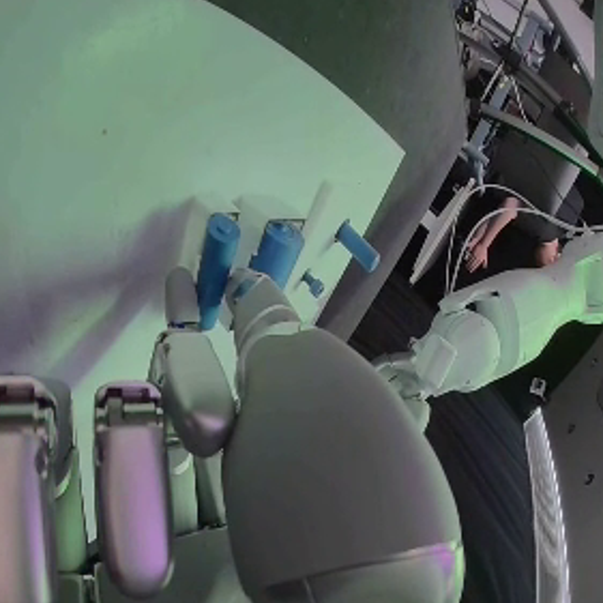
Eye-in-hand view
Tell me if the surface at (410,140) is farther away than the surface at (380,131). yes
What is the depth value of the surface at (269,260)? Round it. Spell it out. sixteen centimetres
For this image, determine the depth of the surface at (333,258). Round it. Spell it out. thirty-two centimetres
